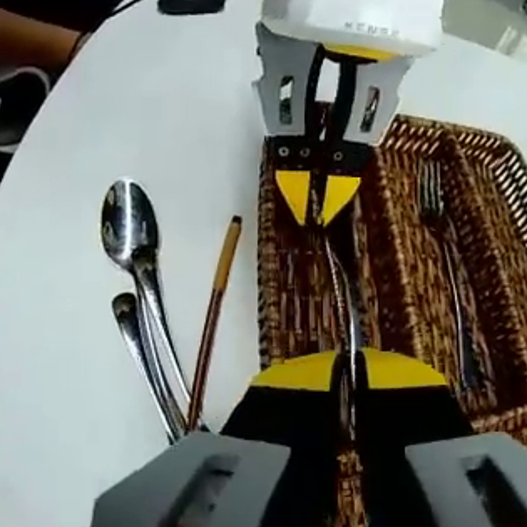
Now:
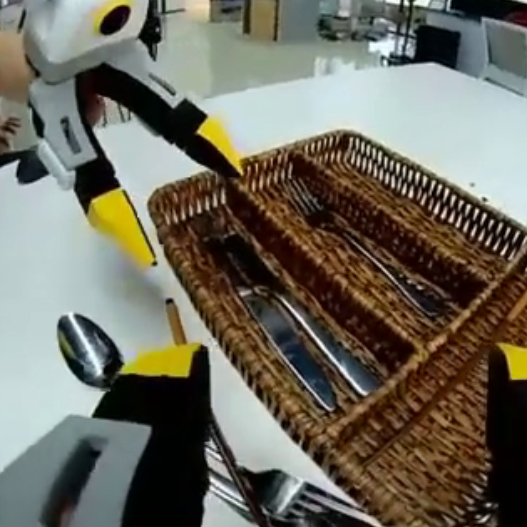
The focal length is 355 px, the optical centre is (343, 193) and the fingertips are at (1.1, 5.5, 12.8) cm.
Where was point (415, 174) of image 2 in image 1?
out of view
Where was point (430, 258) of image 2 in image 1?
[504, 331]
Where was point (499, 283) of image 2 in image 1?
out of view
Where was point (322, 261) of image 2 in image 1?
[406, 269]
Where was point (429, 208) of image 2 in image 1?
out of view
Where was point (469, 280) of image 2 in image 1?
[518, 370]
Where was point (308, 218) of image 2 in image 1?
[423, 211]
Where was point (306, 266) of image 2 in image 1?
[390, 266]
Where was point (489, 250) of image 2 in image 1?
out of view
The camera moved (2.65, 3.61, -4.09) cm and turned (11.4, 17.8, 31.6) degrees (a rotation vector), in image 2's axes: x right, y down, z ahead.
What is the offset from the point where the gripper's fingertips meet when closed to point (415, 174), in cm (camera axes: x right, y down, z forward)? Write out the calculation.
Match in image 1: out of view, so can't triangulate
Depth ≈ 37.5 cm
Right of the camera ≈ 7.8 cm
Down from the camera ≈ -2.0 cm
Offset = (right, down, depth) − fingertips = (7.8, -2.0, 37.5) − (1.1, 5.5, 12.8) = (6.7, -7.5, 24.7) cm
Between the fingers? no
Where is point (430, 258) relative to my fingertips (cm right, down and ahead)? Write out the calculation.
Match in image 1: (504, 331)
Lens distortion: significant, but it mostly cancels in the depth
Without the rotation = (504, 331) rotated by (-11.4, -17.8, -31.6) degrees = (458, 319)
Disparity in y = 319 − 258 = 61 px
Pixels from centre = 319 − 193 = 126 px
Depth = (focal length × move down − pixels from centre × move ahead) / disparity = (355 × 3.61 − 126 × (-4.09)) / 61 = (1281.55 − (-515.34)) / 61 = 1796.89 / 61 = 29.5 cm
Right of the camera ≈ 7.5 cm
Down from the camera ≈ 5.6 cm
Offset = (right, down, depth) − fingertips = (7.5, 5.6, 29.5) − (1.1, 5.5, 12.8) = (6.4, 0.1, 16.7) cm
Between the fingers? no
